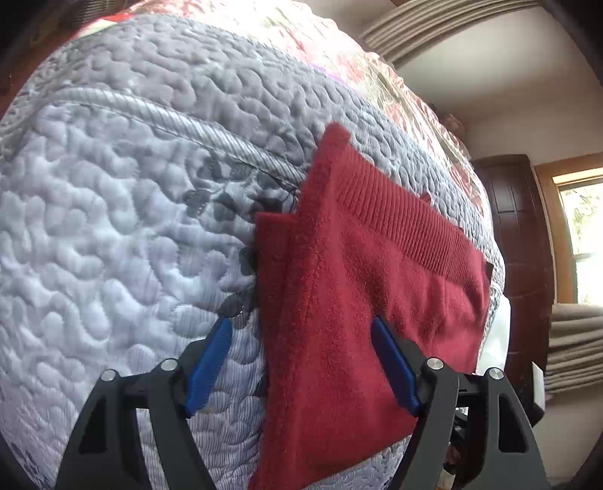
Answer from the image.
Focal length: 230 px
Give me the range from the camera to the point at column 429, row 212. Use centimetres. The camera is 23.8 centimetres from the point at column 429, row 212.
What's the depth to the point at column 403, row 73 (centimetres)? Approximately 105.8 centimetres.
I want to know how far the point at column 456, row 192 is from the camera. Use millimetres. It's roughly 299 millimetres from the lens.
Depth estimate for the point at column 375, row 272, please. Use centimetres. The camera is 18.7 centimetres from the point at column 375, row 272.
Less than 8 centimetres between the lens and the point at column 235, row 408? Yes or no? no
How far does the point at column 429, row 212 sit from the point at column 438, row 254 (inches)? Close to 2.1 inches.
